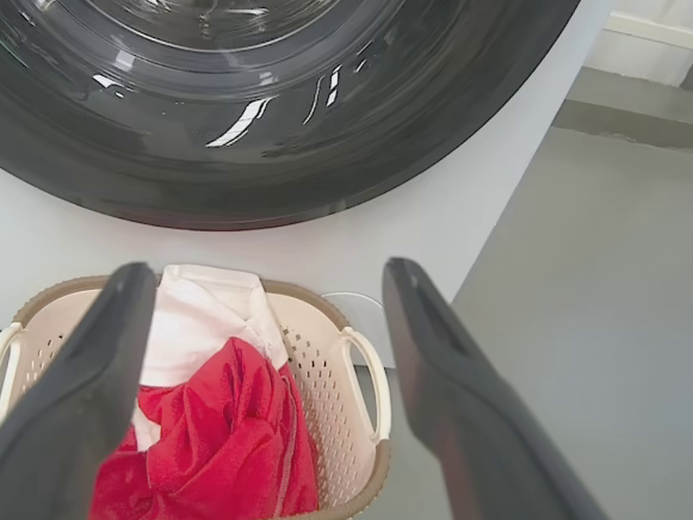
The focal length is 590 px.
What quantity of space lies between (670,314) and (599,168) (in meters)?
0.403

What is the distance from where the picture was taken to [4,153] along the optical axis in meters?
0.376

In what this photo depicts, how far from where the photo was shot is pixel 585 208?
3.553ft

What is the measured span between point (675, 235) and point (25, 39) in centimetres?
108.0

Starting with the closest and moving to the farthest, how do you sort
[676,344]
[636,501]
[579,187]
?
[636,501] < [676,344] < [579,187]

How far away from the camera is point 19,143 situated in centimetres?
37.1

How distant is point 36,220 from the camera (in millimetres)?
459

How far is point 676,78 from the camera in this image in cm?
155.3

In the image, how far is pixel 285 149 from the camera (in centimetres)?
40.8

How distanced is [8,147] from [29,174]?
1.06 inches

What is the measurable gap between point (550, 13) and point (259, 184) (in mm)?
222

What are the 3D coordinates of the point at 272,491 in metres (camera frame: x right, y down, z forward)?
(-0.057, 0.174, 0.457)

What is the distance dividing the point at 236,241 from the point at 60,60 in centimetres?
21.1

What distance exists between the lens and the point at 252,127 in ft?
1.335

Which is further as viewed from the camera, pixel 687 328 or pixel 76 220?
pixel 687 328

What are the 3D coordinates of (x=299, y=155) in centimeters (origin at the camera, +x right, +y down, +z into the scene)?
(-3.3, -7.5, 41.0)

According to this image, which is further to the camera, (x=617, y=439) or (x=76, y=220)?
(x=617, y=439)

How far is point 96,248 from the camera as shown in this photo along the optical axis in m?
0.489

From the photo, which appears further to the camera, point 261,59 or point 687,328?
point 687,328

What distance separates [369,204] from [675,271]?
2.350 ft

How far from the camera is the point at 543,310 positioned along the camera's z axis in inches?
33.07

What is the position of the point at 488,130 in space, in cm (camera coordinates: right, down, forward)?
(11.0, -10.2, 46.2)

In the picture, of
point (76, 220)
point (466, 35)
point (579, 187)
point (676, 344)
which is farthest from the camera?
point (579, 187)
